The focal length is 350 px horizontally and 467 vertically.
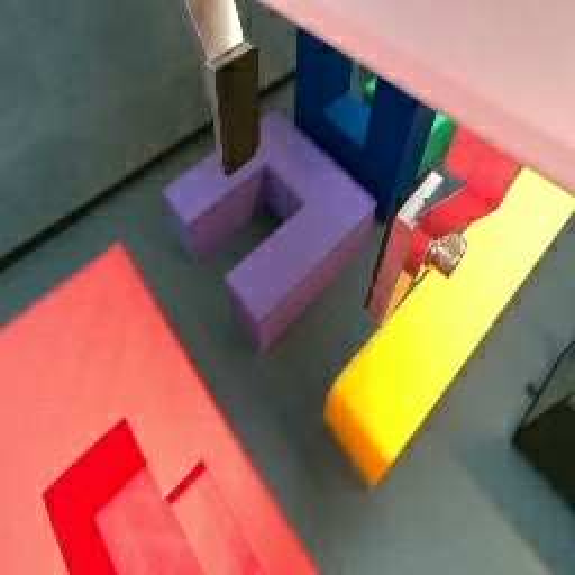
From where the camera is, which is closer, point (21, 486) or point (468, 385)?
point (21, 486)

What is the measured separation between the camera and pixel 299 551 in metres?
0.123

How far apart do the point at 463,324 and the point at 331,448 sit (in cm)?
8.5

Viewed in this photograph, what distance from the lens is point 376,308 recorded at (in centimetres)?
14.3

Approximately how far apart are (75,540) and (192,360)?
0.090 m

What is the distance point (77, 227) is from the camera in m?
0.256

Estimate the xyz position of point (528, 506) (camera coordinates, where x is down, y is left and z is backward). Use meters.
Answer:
(0.083, -0.127, -0.179)

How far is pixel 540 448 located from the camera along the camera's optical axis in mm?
177

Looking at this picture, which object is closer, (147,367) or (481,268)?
(147,367)

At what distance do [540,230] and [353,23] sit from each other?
19.9 centimetres

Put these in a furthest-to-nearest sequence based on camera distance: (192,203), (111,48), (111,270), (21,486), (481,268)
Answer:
(111,48), (192,203), (481,268), (111,270), (21,486)

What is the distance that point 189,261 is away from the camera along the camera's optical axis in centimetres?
24.3

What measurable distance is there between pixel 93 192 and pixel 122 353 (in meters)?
0.145

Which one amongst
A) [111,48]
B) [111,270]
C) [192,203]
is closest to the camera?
[111,270]

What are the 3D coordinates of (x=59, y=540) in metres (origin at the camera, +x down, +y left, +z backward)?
(0.068, 0.080, -0.125)

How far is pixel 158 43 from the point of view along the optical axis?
269mm

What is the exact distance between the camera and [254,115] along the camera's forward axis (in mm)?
179

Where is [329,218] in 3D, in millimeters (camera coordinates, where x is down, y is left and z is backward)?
(-33, -30, -220)

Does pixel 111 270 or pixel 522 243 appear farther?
pixel 522 243

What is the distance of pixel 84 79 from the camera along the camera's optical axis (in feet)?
0.811

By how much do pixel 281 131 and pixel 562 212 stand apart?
0.185 m

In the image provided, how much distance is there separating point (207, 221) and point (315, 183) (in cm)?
7.3

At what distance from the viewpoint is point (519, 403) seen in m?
0.202
